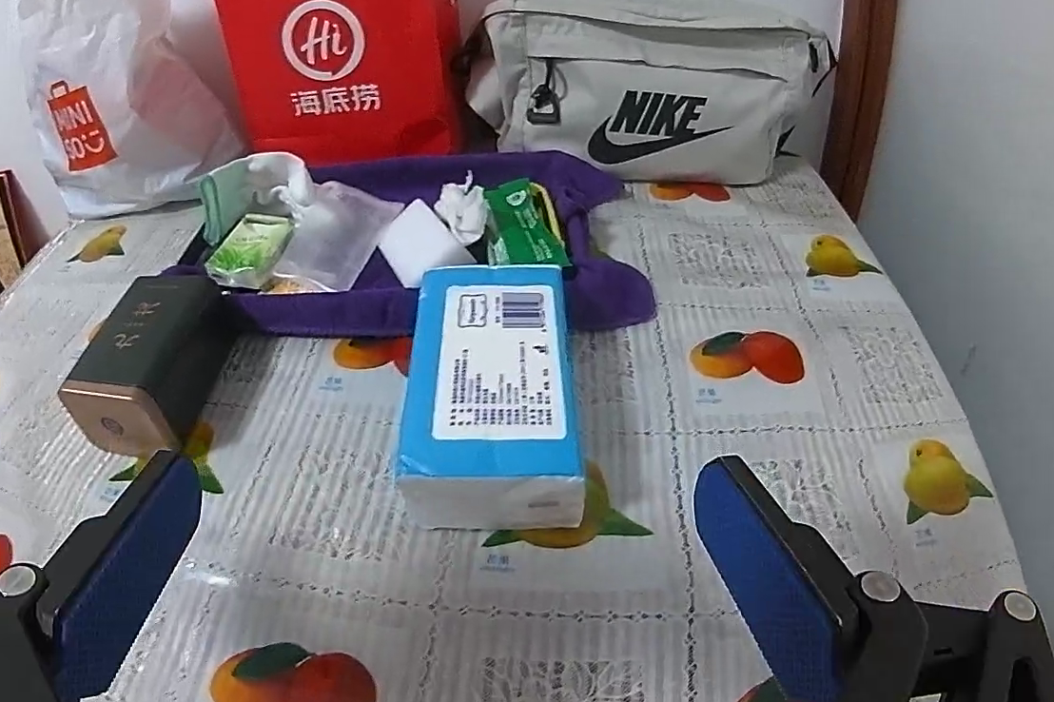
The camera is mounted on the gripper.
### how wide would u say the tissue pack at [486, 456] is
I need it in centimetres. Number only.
8.6

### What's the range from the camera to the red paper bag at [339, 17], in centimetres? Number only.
51.5

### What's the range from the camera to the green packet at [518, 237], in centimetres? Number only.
42.2

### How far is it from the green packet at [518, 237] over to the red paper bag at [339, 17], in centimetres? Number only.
28.9

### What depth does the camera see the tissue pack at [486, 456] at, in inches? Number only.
10.5

